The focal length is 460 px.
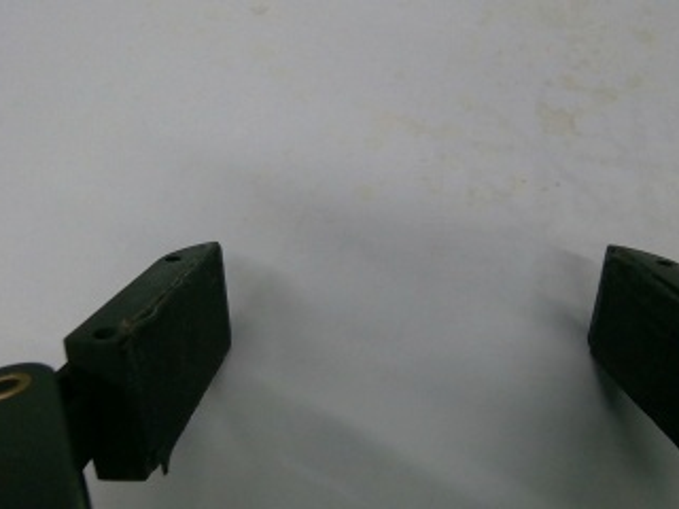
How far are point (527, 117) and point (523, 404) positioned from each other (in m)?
0.081

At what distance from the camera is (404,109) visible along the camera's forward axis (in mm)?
133

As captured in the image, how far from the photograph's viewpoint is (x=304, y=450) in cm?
9.5

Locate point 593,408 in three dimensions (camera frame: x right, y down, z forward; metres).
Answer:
(0.054, 0.033, 0.095)

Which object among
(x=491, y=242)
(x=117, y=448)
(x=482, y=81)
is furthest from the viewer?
(x=482, y=81)

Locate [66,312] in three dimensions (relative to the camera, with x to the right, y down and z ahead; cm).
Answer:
(-6.3, 1.4, 11.1)

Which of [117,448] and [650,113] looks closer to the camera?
[117,448]

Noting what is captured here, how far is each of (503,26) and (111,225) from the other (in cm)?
13.3

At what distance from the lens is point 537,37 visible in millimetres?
145

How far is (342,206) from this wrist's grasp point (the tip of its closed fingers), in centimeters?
2.6

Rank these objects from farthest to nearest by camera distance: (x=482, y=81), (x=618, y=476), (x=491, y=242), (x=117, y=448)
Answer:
1. (x=482, y=81)
2. (x=491, y=242)
3. (x=618, y=476)
4. (x=117, y=448)

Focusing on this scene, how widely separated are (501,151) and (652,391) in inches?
2.91

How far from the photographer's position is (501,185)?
12.0 centimetres

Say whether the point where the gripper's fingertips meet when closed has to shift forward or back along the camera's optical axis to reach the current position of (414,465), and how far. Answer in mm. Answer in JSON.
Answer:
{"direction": "back", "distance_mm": 19}

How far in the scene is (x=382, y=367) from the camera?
101 mm

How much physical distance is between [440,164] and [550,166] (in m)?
0.030

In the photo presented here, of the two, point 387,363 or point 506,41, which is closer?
point 387,363

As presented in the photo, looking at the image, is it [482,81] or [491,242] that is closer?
[491,242]

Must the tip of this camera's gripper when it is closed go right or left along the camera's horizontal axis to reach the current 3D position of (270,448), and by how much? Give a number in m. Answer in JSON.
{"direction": "left", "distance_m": 0.030}

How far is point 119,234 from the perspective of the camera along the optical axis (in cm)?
11.9

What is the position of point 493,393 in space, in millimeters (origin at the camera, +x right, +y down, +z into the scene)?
(33, 30, 97)

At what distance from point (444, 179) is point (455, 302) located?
3.5 cm

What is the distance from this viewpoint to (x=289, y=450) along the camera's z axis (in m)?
0.095

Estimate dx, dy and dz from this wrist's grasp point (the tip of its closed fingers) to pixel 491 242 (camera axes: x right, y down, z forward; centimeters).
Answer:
(2.1, -0.9, 0.1)

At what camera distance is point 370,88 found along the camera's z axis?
0.138 m

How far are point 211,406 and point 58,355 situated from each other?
0.121ft

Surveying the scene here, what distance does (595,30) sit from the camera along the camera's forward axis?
0.145m
